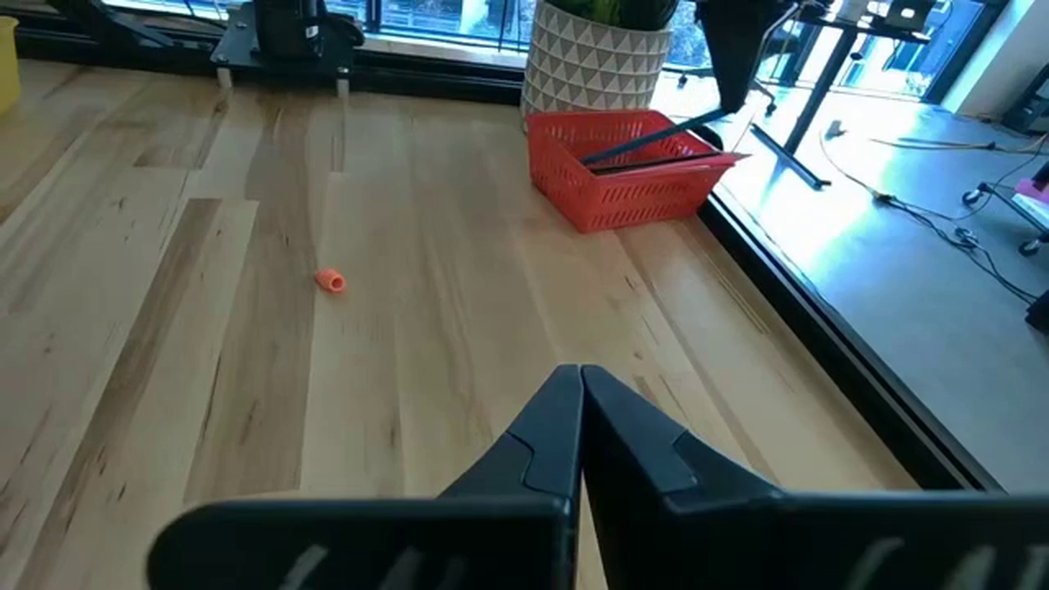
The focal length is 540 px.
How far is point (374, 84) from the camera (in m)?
0.553
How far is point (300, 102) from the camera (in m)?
0.507
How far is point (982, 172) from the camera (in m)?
3.472
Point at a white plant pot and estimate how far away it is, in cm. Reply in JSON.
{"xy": [595, 63], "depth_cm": 46.9}
